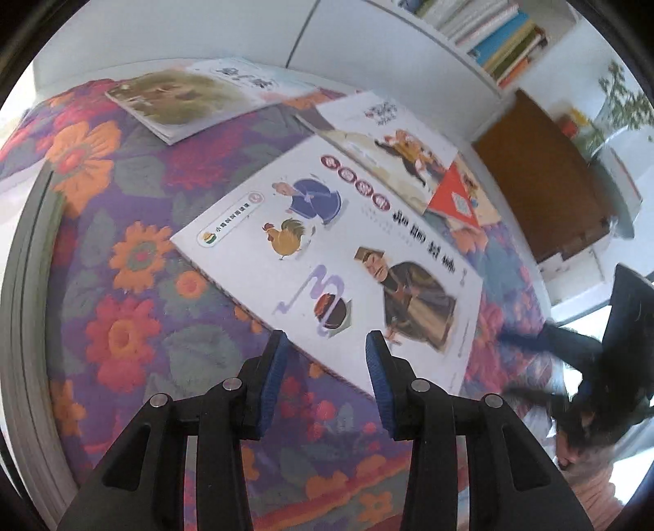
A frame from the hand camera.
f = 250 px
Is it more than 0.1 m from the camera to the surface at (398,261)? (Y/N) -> Y.
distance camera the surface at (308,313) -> 0.14 m.
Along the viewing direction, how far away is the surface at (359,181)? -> 0.21 m.
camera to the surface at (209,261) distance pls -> 0.13 m.
